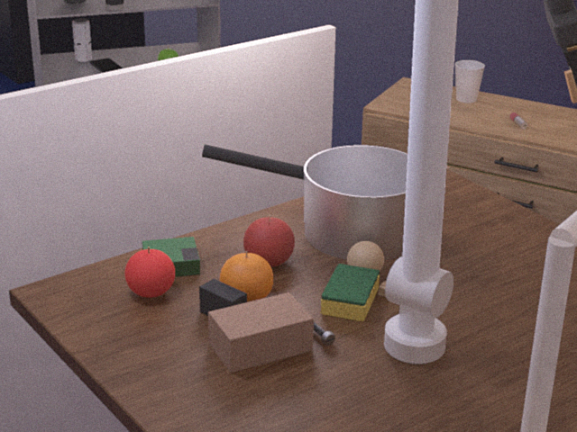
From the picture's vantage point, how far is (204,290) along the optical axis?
4.967 feet

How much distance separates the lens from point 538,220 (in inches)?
71.46

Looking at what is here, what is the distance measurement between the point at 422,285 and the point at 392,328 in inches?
3.65

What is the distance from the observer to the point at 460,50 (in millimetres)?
4998

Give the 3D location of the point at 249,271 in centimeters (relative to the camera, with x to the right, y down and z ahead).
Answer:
(-5.6, 7.9, 151.9)

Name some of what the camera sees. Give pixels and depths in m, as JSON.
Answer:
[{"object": "sponge", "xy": [350, 292], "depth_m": 1.531}, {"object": "bolt", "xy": [325, 335], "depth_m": 1.461}]

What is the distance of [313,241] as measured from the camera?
1717mm

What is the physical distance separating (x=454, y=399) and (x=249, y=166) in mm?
550

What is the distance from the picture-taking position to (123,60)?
11.326 feet

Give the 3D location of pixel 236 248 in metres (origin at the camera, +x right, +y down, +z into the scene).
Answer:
(-0.084, 0.053, 1.710)

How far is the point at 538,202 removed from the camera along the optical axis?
2752 millimetres

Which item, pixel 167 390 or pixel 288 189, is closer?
pixel 167 390

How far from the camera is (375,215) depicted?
1640 mm

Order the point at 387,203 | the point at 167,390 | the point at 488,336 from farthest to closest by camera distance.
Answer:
the point at 387,203 > the point at 488,336 > the point at 167,390

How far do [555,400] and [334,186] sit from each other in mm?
599

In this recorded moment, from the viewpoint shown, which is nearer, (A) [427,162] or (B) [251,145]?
(A) [427,162]

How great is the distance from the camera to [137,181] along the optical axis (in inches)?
79.61

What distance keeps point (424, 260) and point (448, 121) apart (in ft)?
0.635
